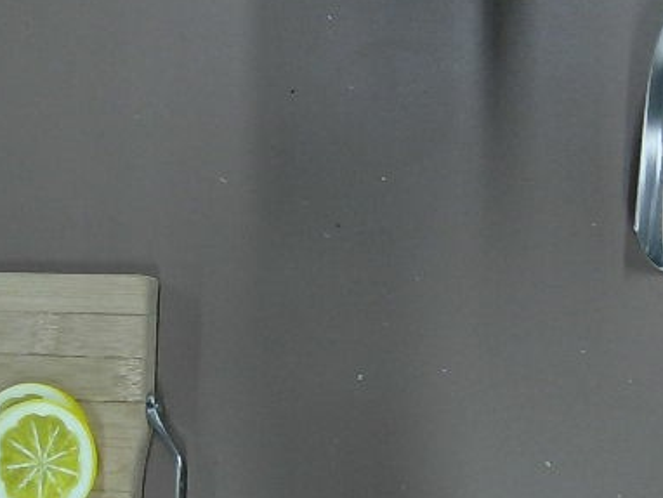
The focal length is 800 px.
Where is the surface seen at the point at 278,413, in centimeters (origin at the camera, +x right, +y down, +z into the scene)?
(-2.7, 8.5, 41.3)

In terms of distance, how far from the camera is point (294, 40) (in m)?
0.436

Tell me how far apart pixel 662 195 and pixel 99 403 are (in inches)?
11.65

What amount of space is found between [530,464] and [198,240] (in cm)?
20.7

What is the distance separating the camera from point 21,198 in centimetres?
45.0

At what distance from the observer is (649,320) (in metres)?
0.389

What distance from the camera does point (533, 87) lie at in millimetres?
412

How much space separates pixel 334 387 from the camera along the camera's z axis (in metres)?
0.410

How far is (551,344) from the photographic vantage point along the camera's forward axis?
395mm

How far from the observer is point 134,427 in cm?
40.8

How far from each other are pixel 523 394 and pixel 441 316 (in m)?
0.056

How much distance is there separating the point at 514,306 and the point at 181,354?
0.575 ft

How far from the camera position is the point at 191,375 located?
1.387 feet

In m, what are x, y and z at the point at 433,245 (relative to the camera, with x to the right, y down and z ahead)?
(0.052, -0.002, 0.411)

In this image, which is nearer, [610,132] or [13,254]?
[610,132]

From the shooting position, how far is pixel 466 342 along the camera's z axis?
15.83 inches

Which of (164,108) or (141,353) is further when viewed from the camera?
(164,108)

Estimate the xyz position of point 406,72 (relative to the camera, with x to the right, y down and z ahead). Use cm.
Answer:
(4.0, -9.2, 42.4)

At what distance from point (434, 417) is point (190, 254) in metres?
0.154

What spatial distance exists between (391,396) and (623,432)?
116mm

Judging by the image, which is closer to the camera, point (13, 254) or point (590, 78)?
point (590, 78)
